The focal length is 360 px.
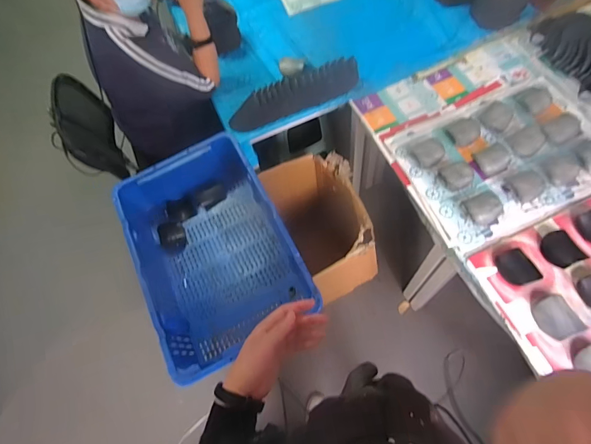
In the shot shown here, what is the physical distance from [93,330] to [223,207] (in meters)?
1.01

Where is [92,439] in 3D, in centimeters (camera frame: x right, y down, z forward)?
(-98.0, 104.8, 171.8)

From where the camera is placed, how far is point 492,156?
1025mm

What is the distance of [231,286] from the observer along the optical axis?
114.8cm

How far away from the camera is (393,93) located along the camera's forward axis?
1226 millimetres

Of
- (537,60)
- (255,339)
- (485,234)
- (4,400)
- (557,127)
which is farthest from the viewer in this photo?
(4,400)

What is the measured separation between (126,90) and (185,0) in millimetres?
585

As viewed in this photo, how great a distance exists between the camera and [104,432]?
5.731 ft

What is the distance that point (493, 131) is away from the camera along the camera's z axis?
1.12 metres

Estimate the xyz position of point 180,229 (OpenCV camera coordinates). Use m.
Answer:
(-0.403, 0.026, 1.246)

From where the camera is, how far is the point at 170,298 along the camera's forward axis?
1.14 m

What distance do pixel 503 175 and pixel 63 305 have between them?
1899mm

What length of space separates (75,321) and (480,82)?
1.99m

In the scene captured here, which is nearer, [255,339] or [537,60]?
[255,339]

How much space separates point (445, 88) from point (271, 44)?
2.234ft

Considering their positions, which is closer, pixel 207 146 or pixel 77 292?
pixel 207 146

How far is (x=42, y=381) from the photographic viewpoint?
1.67 meters

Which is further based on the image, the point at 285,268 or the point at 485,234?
the point at 285,268

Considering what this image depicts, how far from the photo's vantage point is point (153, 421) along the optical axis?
6.053 feet

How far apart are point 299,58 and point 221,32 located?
0.32 m

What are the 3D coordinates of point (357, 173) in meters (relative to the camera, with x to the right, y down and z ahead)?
(0.272, -0.213, 1.575)

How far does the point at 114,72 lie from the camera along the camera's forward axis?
4.814ft

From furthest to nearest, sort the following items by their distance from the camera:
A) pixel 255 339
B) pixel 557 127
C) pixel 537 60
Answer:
pixel 537 60, pixel 557 127, pixel 255 339
